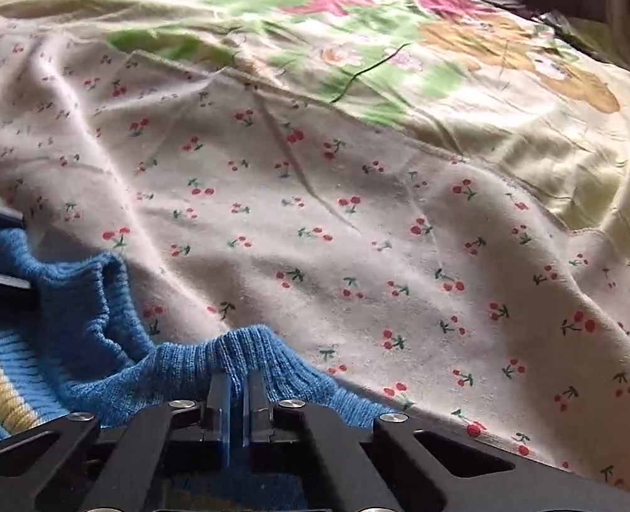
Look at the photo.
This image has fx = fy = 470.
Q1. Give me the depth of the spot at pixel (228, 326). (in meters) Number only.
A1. 0.21

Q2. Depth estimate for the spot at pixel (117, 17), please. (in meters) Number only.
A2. 0.44

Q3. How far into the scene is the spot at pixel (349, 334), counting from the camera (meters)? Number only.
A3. 0.22

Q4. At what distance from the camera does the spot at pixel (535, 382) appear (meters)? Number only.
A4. 0.22

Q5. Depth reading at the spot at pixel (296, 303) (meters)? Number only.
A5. 0.23

